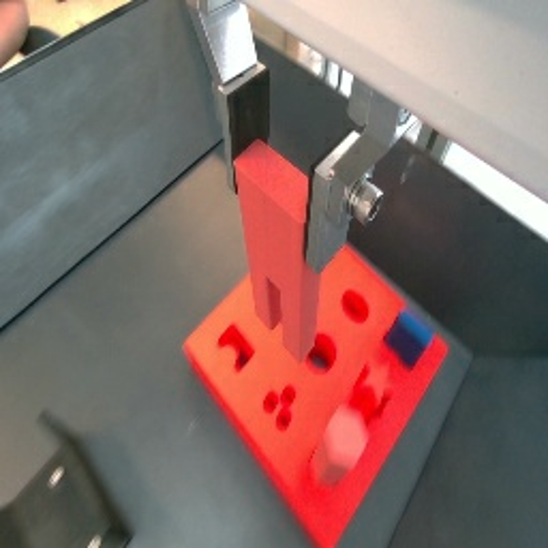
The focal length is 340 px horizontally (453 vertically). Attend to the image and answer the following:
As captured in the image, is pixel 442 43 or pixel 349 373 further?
pixel 349 373

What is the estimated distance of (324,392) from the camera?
380mm

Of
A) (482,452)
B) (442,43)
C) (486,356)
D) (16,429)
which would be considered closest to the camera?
(442,43)

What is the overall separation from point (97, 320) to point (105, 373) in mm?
65

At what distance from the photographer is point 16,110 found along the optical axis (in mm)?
459

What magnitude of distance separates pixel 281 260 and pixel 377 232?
0.371m

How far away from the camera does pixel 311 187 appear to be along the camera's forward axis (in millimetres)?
112

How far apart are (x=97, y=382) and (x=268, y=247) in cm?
37.3

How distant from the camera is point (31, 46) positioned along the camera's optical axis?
2.823 feet

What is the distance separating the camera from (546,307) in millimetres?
370

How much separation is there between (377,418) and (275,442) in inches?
4.55

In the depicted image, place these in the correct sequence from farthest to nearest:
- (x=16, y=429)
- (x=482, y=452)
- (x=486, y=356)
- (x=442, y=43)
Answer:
(x=486, y=356), (x=16, y=429), (x=482, y=452), (x=442, y=43)

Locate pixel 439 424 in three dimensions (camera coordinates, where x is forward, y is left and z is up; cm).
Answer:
(41.6, -21.6, -14.2)

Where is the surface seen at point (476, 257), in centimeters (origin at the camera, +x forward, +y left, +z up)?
(40.2, -25.3, 1.4)

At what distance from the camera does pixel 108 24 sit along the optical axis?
517 mm

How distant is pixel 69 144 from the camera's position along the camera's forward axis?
49.3 cm

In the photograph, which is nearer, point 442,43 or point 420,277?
point 442,43

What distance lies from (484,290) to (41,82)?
636mm

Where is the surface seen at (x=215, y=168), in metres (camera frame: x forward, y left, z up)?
(0.593, 0.094, 0.141)

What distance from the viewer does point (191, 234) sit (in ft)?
1.744

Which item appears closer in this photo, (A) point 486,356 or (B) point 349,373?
(B) point 349,373

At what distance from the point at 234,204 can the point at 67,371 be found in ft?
0.995

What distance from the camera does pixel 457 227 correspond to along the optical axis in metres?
0.404
